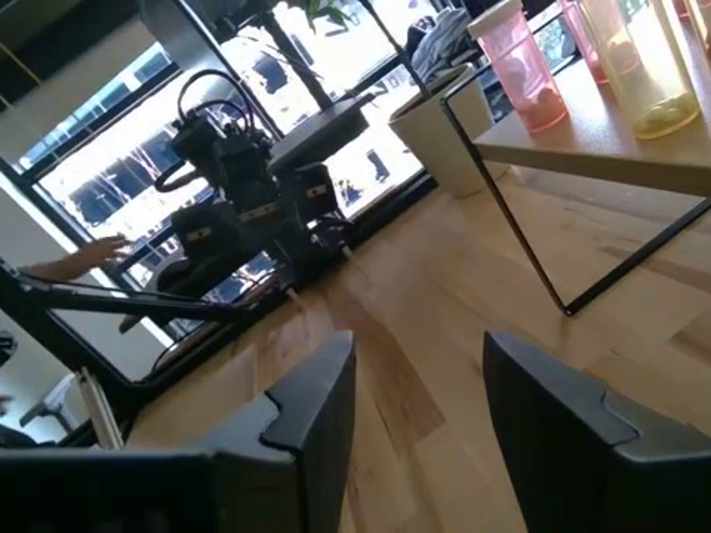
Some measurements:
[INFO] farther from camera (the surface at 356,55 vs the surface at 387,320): surface at 356,55
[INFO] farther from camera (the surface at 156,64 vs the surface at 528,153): surface at 156,64
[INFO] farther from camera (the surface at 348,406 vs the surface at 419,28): surface at 419,28
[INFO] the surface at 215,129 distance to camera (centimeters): 59.1
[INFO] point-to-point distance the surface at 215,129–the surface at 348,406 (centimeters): 56.3
